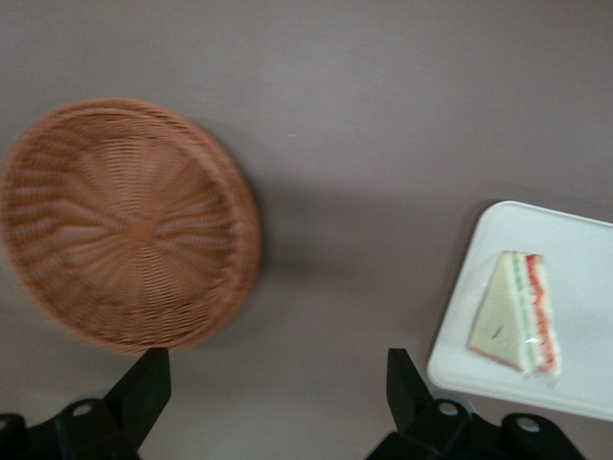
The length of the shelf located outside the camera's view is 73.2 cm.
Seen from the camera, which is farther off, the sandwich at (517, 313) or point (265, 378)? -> Point (265, 378)
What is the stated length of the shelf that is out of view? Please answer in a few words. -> 73.2 cm
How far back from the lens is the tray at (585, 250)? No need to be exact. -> 463 millimeters
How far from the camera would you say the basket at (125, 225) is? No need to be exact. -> 445 millimeters
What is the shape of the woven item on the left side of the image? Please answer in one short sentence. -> The woven item is round.
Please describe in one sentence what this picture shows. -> The picture shows a round brown wicker basket on the left and a wedge-shaped sandwich on a white tray on the right, resting on a grey surface with black gripper fingers visible along the bottom edge.
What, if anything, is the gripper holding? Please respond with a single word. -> Nothing
